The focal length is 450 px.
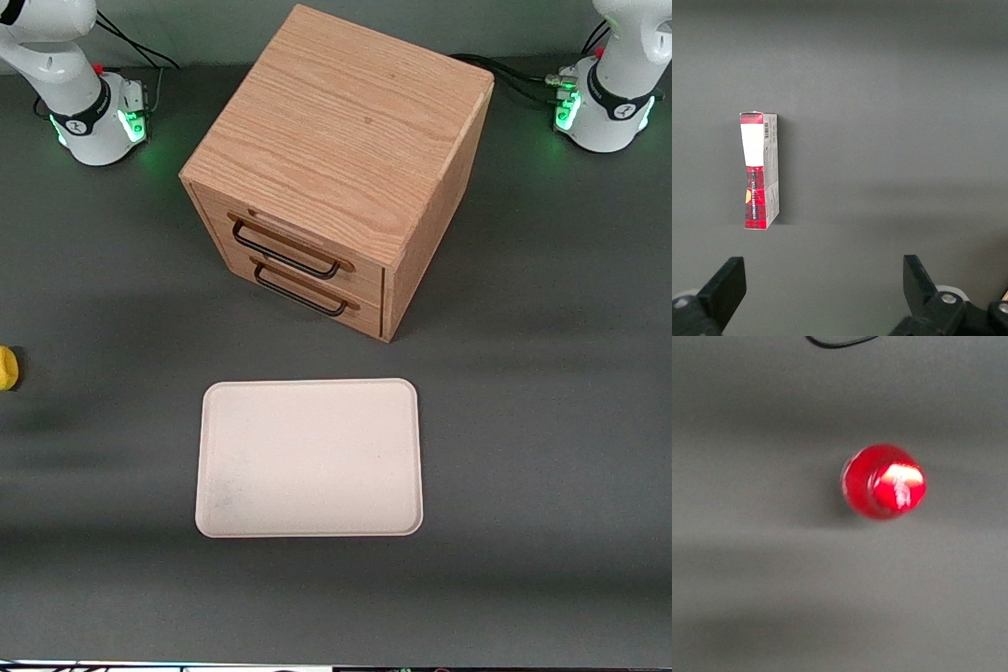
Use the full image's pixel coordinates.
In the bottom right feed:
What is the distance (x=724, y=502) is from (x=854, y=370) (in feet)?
0.529

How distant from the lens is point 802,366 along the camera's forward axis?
0.390 metres

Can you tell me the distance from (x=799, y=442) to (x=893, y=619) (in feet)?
0.601

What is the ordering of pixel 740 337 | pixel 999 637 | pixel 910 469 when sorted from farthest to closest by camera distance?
pixel 999 637, pixel 740 337, pixel 910 469

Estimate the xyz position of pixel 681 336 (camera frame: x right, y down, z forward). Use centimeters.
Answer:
(-13.4, -14.1, 38.4)

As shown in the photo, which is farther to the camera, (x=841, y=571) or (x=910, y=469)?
(x=841, y=571)

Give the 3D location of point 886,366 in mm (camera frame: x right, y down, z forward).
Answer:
(41, -119, 393)

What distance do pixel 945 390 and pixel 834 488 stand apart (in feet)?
0.426

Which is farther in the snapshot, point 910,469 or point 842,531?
point 842,531

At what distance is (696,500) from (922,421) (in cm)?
21.1

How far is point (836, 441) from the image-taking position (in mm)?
395

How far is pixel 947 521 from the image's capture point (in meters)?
0.404

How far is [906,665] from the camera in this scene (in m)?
0.410

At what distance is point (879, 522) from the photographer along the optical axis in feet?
1.315

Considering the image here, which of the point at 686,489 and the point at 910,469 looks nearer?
the point at 910,469

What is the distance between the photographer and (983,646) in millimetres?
412

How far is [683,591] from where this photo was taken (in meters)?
0.396

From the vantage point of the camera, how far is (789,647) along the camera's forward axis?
0.404 m

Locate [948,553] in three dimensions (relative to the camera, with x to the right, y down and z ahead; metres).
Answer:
(0.100, 0.045, 0.405)

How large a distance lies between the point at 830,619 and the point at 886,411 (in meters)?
0.195

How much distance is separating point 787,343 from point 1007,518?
0.250 m

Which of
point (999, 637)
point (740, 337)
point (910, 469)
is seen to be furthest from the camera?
point (999, 637)

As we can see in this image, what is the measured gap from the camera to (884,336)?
0.391 m
